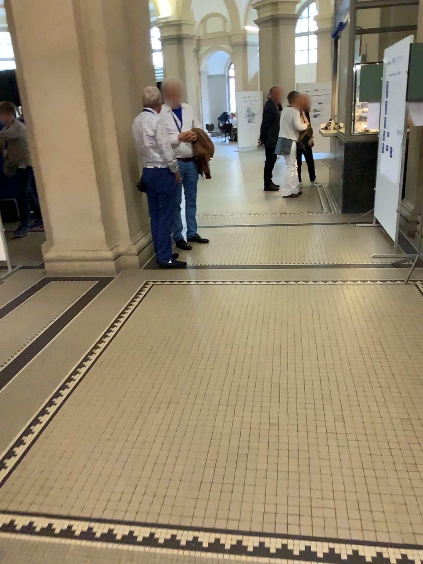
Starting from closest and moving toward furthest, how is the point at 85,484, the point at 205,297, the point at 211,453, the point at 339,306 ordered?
the point at 85,484, the point at 211,453, the point at 339,306, the point at 205,297

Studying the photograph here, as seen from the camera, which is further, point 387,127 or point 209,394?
point 387,127

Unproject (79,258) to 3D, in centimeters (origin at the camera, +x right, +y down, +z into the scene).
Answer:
(-130, -22, 457)

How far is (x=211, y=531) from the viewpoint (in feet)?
5.61

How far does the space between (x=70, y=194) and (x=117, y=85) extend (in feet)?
3.54

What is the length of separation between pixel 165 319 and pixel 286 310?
91 centimetres

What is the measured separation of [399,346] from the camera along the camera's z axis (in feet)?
9.55

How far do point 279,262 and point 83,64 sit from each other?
2500mm

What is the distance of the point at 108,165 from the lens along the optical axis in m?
4.37

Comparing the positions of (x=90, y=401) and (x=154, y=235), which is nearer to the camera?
(x=90, y=401)

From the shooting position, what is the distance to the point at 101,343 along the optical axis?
10.5ft

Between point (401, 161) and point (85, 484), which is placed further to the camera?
point (401, 161)

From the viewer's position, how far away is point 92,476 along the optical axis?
2016 millimetres

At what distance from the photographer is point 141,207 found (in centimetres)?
499

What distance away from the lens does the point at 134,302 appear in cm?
386

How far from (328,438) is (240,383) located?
625mm

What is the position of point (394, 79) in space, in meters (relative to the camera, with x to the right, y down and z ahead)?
(1.65, -1.82, 4.24)

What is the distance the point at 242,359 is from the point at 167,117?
258 centimetres

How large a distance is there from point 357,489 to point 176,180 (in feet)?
10.8

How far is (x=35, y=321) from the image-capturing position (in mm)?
3611

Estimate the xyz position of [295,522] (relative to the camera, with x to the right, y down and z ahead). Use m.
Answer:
(0.31, 0.89, 1.73)

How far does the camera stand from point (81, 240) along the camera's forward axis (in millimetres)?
4531

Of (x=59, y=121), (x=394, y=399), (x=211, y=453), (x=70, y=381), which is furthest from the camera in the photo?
(x=59, y=121)
